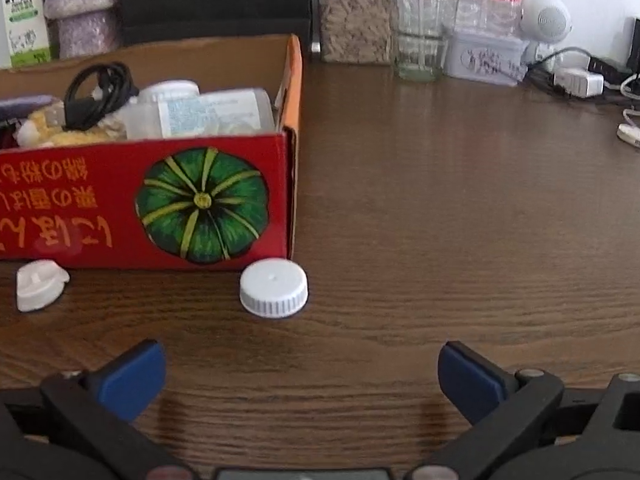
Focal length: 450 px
Operator: Does the white bottle cap at (271, 286) lie closer to the camera than the box at (473, 56), or farther from it?
Robot: closer
Operator: Answer right or left: where is the white bottle cap at (271, 286) relative to the box at (473, 56) in the photo?
Robot: left
Operator: Looking at this image, is the white bottle cap at (271, 286) narrow enough for a gripper whose fingers open to 6.1 centimeters?
Robot: yep
Operator: Toward the white bottle cap at (271, 286), does the box at (473, 56) need to move up or down in the image?
Robot: down
